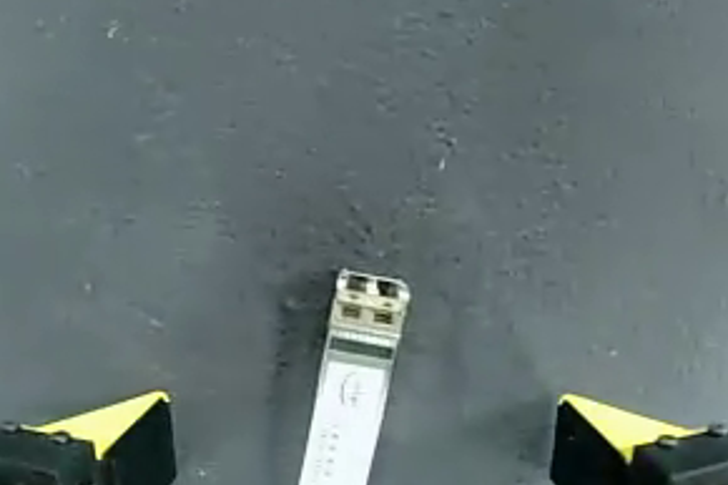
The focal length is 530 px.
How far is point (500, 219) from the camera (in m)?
0.11
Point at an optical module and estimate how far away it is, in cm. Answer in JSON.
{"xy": [352, 400], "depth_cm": 9.8}
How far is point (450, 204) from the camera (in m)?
0.11
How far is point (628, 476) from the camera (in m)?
0.07
